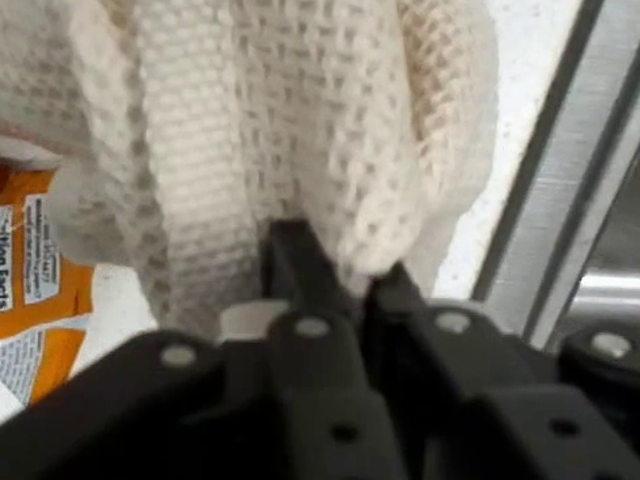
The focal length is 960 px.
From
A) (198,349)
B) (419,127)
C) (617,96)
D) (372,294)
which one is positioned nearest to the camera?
(198,349)

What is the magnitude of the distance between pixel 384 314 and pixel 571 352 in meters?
0.026

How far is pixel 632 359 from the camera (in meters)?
0.126

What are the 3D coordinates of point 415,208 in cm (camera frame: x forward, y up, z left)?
(15.8, 0.5, -1.5)

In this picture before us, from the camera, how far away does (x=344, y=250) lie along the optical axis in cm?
15.9

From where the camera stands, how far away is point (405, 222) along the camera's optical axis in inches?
6.14

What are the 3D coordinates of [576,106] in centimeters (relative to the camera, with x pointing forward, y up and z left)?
(40.3, 5.4, -10.0)

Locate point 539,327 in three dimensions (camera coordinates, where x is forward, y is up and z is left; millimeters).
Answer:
(479, -41, -101)

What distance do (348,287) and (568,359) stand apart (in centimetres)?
3.7

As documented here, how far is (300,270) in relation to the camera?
0.150 meters

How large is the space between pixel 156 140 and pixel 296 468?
0.077 meters

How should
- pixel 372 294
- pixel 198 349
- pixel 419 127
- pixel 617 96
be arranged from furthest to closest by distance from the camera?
pixel 617 96 > pixel 419 127 > pixel 372 294 > pixel 198 349

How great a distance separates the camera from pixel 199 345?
0.406ft

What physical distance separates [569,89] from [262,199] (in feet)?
0.861

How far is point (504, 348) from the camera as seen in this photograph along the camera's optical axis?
13.1 centimetres

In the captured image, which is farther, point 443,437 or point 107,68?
point 107,68

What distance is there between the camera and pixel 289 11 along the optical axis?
0.153 meters

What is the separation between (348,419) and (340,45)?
6.9cm

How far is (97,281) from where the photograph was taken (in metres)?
0.398

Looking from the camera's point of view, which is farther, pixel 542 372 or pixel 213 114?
pixel 213 114

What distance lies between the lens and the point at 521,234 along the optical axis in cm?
43.6

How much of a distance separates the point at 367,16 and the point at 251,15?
18mm
